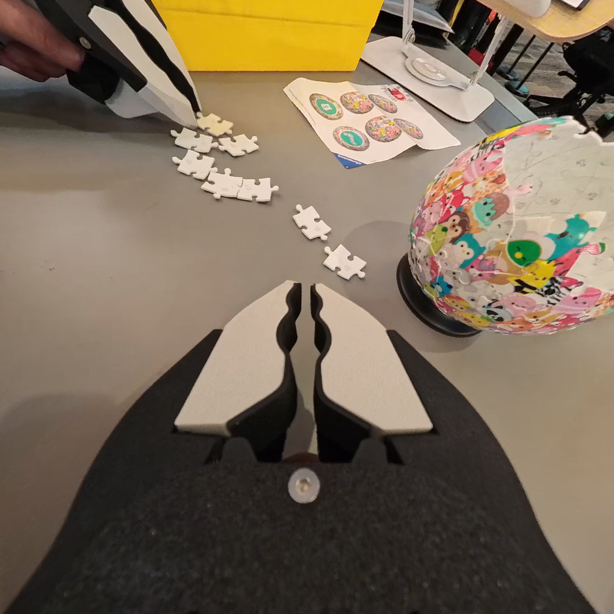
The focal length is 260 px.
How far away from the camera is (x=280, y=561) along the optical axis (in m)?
0.040

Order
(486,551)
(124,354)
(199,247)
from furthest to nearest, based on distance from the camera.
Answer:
(199,247) → (124,354) → (486,551)

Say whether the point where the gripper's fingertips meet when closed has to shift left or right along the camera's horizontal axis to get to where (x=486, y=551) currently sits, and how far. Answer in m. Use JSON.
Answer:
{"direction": "right", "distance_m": 0.029}

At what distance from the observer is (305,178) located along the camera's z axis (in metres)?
0.257

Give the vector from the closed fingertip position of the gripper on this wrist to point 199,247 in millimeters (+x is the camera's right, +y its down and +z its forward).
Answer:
(-81, -35, 53)

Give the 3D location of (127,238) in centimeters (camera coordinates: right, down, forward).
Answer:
(-13.0, -4.9, 18.6)

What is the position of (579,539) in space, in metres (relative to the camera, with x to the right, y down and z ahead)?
(0.168, 0.143, 0.159)

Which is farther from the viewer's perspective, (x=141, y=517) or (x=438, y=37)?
(x=438, y=37)

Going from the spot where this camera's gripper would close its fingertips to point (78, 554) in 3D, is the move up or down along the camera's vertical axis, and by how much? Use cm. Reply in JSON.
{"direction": "down", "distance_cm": 5.2}

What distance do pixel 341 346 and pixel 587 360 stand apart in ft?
0.912

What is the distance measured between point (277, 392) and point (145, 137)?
0.279 meters

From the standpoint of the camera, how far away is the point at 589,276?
116 millimetres

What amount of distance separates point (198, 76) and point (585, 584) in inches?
20.98

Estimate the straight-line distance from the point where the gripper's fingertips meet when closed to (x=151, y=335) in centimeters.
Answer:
10.2

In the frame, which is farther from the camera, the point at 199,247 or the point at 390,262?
the point at 390,262

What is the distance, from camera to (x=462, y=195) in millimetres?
138

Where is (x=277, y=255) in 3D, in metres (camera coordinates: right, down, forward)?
(-0.024, -0.042, 0.208)

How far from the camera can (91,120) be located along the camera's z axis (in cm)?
22.9

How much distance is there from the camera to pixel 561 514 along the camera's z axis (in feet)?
0.538

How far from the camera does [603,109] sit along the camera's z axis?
100.69 inches

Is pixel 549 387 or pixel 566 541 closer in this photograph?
pixel 566 541

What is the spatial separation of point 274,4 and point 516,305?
15.01 inches

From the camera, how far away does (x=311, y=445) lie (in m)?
0.152

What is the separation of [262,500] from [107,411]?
13.5 centimetres

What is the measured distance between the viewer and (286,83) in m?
0.333

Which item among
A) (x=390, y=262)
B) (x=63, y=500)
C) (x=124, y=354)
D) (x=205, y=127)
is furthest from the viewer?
(x=205, y=127)

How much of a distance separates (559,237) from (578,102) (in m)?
3.193
